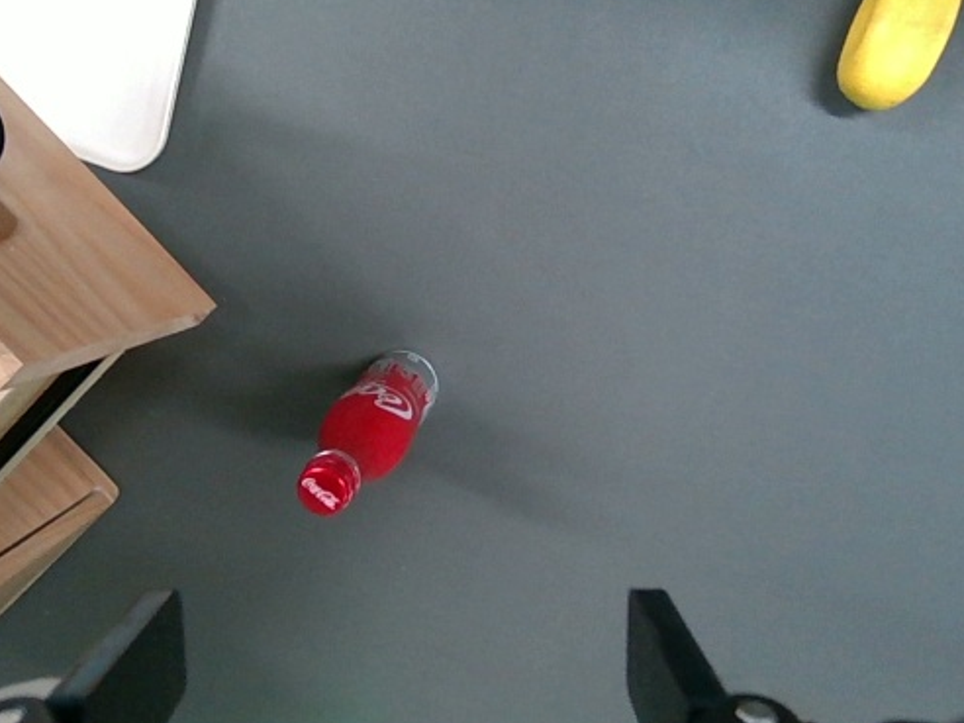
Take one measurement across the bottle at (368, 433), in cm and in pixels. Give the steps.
Physical span ≈ 5.1 cm
Edge pixels: (328, 412), (405, 454)
Span in pixels = √((405 - 328)² + (454 - 412)²) = 88 px
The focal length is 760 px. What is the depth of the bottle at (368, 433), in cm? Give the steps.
Depth = focal length × physical span / span in pixels = 760 × 5.1 / 88 = 44.0 cm
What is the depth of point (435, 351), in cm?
54.7
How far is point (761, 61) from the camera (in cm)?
47.4
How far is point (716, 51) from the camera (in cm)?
47.6
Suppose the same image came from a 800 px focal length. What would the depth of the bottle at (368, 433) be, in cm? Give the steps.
Depth = focal length × physical span / span in pixels = 800 × 5.1 / 88 = 46.4 cm
